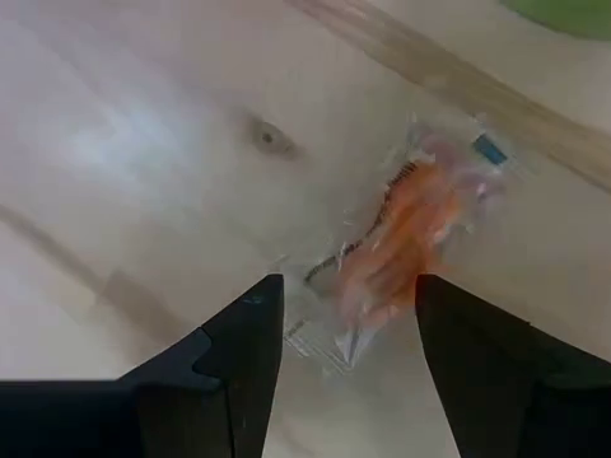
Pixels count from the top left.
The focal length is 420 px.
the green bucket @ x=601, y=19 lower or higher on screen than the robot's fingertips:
higher
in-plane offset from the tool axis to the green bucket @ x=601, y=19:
6.1 centimeters to the right, 6.9 centimeters up
